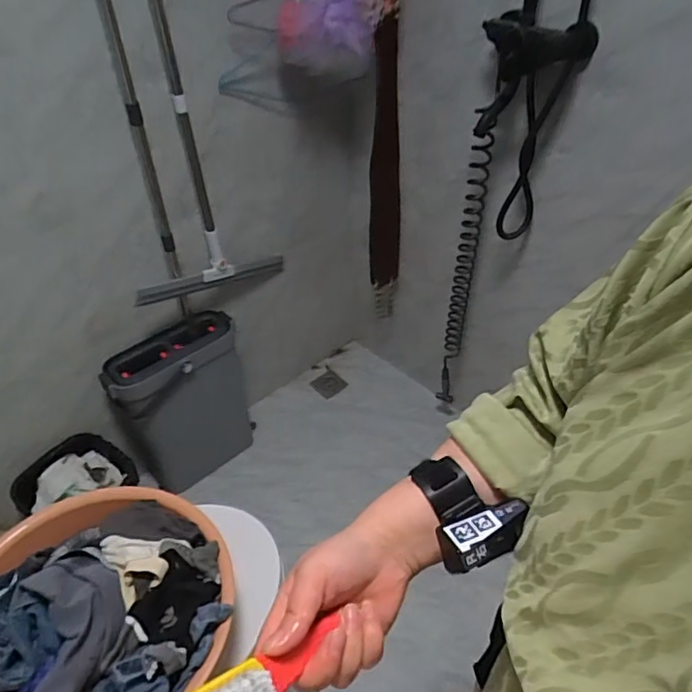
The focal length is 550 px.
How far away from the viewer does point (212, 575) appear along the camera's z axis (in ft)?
2.598

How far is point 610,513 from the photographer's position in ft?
0.907

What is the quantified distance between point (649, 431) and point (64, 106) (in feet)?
3.665

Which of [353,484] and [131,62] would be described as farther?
[353,484]

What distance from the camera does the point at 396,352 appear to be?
1880 millimetres

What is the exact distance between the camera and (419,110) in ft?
4.354

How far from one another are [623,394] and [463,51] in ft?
3.681

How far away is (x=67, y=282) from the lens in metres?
1.186

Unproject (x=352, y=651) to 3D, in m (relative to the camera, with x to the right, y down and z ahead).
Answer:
(0.005, 0.204, 0.360)

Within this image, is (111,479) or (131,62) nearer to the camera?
(131,62)

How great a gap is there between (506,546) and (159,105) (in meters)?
1.093

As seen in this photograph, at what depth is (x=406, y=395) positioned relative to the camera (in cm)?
186.4

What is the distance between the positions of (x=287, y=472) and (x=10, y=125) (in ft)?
3.683

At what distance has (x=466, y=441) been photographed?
1.421ft

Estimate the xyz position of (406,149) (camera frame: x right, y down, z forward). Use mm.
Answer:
(161, -523, 1466)

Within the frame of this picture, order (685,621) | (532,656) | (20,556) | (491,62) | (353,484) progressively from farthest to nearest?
(353,484)
(491,62)
(20,556)
(532,656)
(685,621)

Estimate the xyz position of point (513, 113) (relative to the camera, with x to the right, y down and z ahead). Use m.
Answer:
(0.333, -0.462, 1.095)

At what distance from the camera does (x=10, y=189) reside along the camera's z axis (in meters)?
1.047

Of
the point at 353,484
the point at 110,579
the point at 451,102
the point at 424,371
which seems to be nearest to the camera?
the point at 110,579

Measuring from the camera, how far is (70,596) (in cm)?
67.5

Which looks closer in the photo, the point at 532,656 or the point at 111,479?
the point at 532,656

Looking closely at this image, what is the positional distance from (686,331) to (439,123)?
46.94 inches

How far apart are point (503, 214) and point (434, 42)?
1.284ft
